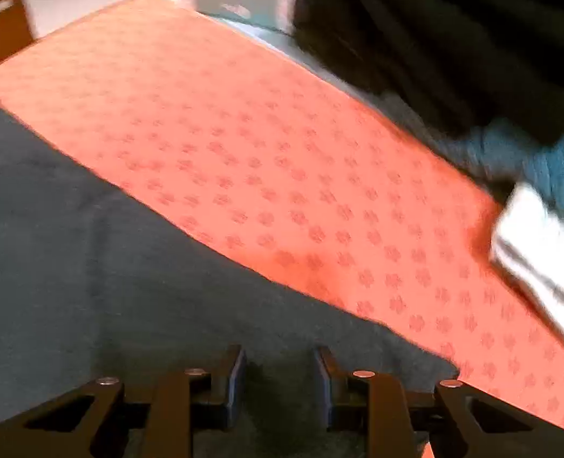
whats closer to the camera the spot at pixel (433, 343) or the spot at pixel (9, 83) the spot at pixel (433, 343)
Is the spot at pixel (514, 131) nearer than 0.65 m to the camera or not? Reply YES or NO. YES
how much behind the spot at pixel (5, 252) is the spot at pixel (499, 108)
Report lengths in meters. 0.058 m
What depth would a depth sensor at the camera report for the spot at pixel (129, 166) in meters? 0.284 m
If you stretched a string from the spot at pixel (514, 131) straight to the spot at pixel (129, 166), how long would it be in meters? 0.296 m
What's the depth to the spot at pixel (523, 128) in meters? 0.259 m
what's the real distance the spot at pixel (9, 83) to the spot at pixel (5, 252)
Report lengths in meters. 0.246 m
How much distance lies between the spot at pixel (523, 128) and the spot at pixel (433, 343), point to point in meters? 0.176 m
